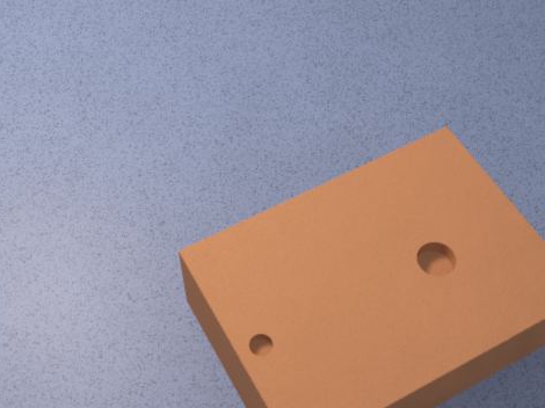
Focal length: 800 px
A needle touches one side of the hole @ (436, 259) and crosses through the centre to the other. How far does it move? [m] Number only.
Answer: 0.025
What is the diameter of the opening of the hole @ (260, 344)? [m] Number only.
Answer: 0.015
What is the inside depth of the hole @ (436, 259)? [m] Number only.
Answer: 0.012
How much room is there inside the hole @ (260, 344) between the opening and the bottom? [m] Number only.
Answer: 0.008
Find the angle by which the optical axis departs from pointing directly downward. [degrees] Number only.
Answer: 33
